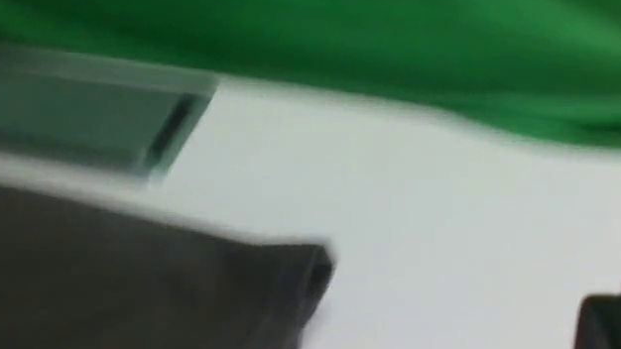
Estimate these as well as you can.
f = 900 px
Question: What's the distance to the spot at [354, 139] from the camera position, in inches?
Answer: 24.5

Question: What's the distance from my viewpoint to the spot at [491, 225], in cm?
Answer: 55.4

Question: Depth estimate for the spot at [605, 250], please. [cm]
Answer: 53.5

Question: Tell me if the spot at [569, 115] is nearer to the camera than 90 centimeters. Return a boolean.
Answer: true

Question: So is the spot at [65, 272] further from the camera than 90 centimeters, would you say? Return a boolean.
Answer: false

